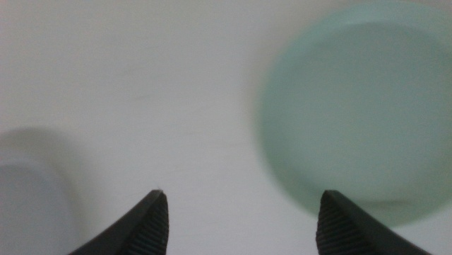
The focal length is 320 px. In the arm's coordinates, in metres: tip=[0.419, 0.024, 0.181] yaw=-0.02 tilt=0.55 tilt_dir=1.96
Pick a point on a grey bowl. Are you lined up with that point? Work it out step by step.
Grey bowl: pixel (28, 191)
Where the gripper would land: (279, 190)
Offset right in the image: about -0.253 m
Offset up in the image: about -0.005 m
Image right, in the arm's axes = (cos(yaw), sin(yaw)) = (cos(-0.02), sin(-0.02)) = (1.000, -0.020)
Image up, in the arm's axes = (-sin(yaw), cos(yaw)) = (0.020, 1.000)
Move = offset right * image right + offset up * image up = -0.253 * (1.000, -0.020) + (-0.005) * (0.020, 1.000) = (-0.253, 0.000) m
New position = tip + move = (0.419, 0.024) + (-0.253, 0.000) = (0.166, 0.024) m
Length of the move = sqrt((-0.253)^2 + 0.000^2) = 0.253 m
Lined up (within 0.02 m)? 0.253 >= 0.02, so no
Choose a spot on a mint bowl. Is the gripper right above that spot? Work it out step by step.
Mint bowl: pixel (353, 120)
Where the gripper would land: (279, 190)
Offset right in the image: about 0.065 m
Offset up in the image: about 0.061 m
Image right, in the arm's axes = (cos(yaw), sin(yaw)) = (cos(-0.02), sin(-0.02)) = (1.000, -0.020)
Image up, in the arm's axes = (-sin(yaw), cos(yaw)) = (0.020, 1.000)
Move = offset right * image right + offset up * image up = 0.065 * (1.000, -0.020) + 0.061 * (0.020, 1.000) = (0.066, 0.060) m
New position = tip + move = (0.419, 0.024) + (0.066, 0.060) = (0.485, 0.084) m
Length of the move = sqrt(0.066^2 + 0.060^2) = 0.089 m
Lined up (within 0.02 m)? 0.089 >= 0.02, so no
